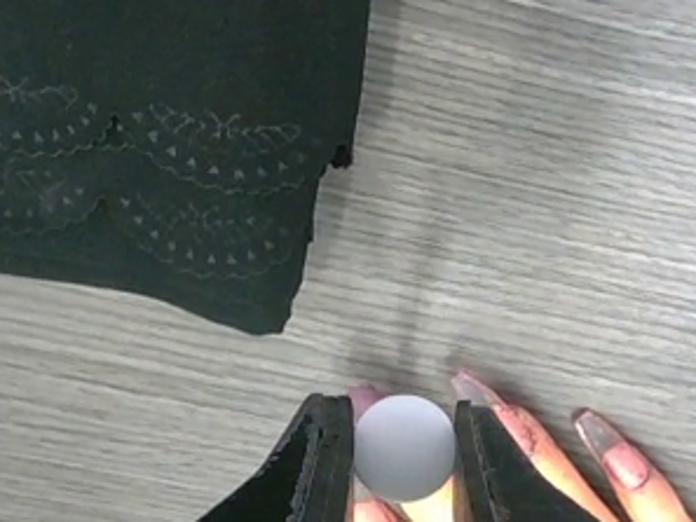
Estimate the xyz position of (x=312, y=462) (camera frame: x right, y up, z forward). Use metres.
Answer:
(-0.004, -0.024, 0.111)

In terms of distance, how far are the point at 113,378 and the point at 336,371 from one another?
0.05 metres

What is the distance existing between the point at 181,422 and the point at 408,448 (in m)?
0.08

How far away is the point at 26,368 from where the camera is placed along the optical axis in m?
0.21

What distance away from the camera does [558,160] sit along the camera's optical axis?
169 millimetres

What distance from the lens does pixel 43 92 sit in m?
0.16

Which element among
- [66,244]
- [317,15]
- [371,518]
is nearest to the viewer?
[317,15]

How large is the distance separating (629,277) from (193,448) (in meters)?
0.11

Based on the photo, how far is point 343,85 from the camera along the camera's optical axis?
0.15 m

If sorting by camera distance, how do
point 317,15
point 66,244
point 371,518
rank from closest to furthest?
point 317,15, point 66,244, point 371,518

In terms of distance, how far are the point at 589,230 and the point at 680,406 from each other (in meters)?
0.05

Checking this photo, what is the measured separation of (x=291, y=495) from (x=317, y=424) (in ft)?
0.09

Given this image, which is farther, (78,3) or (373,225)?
(373,225)

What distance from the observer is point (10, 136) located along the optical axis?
0.543 ft

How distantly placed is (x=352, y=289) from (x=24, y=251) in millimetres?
63

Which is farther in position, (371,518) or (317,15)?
(371,518)

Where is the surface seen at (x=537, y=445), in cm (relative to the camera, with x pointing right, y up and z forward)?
(4.0, -3.9, 19.1)

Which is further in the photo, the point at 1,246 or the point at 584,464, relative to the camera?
the point at 584,464

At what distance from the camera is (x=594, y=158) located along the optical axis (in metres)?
0.17

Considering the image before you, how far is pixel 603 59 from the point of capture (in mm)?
159

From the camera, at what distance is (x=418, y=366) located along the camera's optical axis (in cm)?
19.6

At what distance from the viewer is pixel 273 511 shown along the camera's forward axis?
9.5cm

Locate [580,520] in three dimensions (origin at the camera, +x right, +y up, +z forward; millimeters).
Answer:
(23, -26, 90)
